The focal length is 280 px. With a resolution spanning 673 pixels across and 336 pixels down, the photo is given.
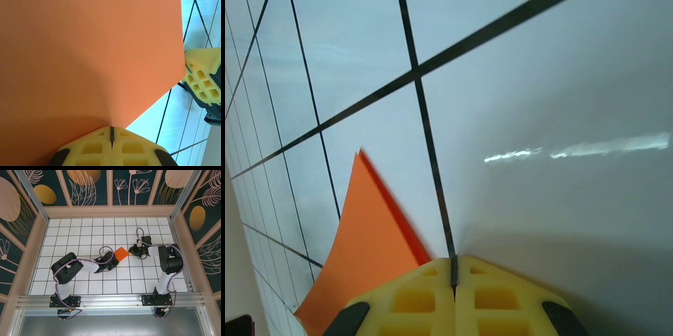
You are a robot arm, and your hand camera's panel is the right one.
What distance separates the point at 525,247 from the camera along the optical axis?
0.075 meters

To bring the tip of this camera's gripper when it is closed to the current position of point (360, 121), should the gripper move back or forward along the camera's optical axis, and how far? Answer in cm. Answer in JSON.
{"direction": "forward", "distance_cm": 3.5}

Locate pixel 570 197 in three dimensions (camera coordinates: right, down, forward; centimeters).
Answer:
(2.8, 0.6, 6.3)

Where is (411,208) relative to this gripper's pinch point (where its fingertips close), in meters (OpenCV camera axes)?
(-0.017, -0.019, 0.018)

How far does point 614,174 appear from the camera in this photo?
5.6 centimetres

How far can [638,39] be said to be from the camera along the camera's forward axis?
0.049 metres

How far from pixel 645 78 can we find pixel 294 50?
0.192 m

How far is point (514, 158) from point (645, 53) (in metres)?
0.034

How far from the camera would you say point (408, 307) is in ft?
0.238

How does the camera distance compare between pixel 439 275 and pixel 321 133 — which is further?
pixel 321 133

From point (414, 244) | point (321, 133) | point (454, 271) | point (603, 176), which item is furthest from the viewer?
point (321, 133)

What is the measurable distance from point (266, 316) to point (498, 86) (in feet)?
2.579

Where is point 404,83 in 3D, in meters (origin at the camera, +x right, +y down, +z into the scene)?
(-0.016, -0.032, 0.099)

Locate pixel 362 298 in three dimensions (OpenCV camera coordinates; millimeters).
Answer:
(-21, 31, 67)

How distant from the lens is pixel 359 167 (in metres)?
0.135

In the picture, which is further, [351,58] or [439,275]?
[351,58]

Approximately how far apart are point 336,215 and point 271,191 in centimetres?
18.9

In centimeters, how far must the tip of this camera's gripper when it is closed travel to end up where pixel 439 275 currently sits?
1.7

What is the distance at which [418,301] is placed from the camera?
0.236 ft

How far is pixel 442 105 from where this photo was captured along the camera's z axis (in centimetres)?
8.7

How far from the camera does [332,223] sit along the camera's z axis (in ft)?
0.599

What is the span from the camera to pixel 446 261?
0.085 m

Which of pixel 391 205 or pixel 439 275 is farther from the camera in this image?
pixel 391 205

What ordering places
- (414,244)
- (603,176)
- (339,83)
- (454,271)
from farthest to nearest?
(339,83) > (414,244) > (454,271) > (603,176)

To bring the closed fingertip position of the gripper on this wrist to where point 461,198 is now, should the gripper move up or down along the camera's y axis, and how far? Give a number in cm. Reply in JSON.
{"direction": "up", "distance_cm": 2.5}

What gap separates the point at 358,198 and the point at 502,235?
0.290ft

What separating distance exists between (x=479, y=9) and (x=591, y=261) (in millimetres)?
67
